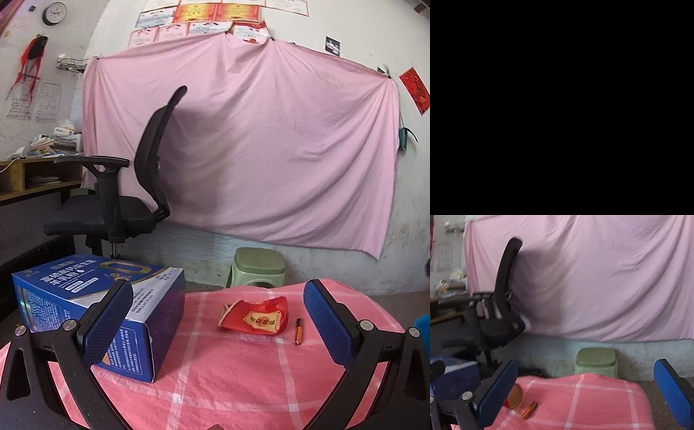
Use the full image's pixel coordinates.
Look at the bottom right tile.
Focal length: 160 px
> When you look at this picture and think about how far things are from the camera, which would you say is nearer, pixel (663, 357) or the wrapper at (513, 399)?
wrapper at (513, 399)
> what is distance of the battery at (530, 409) to the camera
(Unit: cm) Round it.
25
> Depth of pixel (476, 238) from the viewer? (Unit: cm) Round it.
113
> What's the difference between how far pixel (499, 228) is and how far pixel (674, 428) is from the camera? (Unit: cm) Round it.
52
> What is the distance between the camera and pixel (598, 293)? (Unit: cm) Round it.
96
> distance camera pixel (548, 250)
(Unit: cm) Round it.
100
> Could you estimate how far pixel (569, 291) is from the camera? (Unit: cm) Round it.
102
